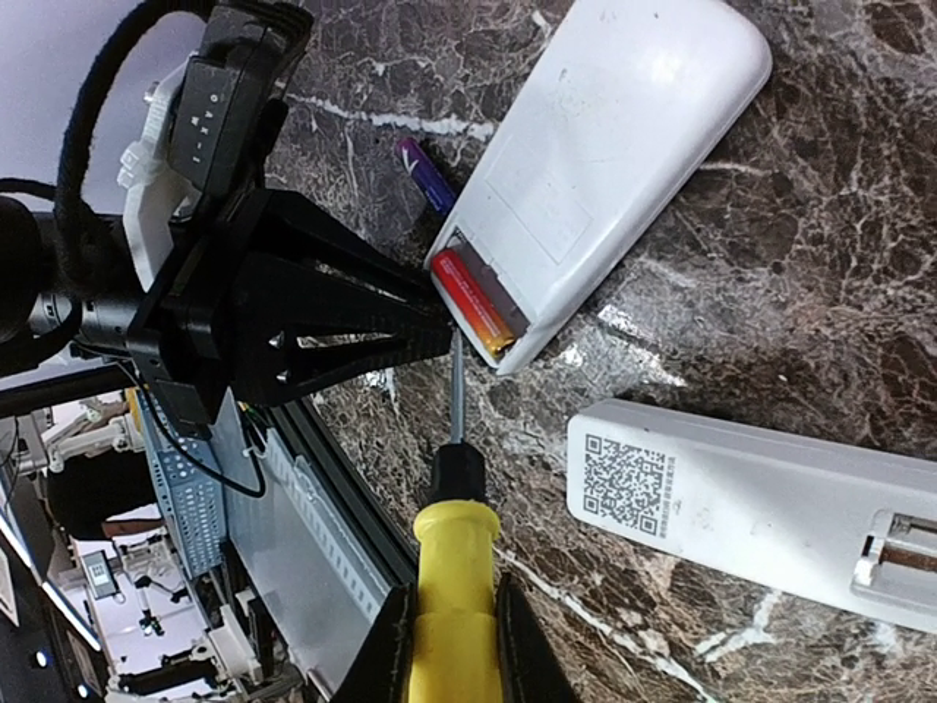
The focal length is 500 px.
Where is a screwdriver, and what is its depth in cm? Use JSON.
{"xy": [454, 670], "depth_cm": 6.4}
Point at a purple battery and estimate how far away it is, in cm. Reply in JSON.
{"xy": [417, 164], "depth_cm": 18.6}
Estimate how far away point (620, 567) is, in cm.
16.0
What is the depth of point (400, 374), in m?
0.240
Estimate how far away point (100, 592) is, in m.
2.465
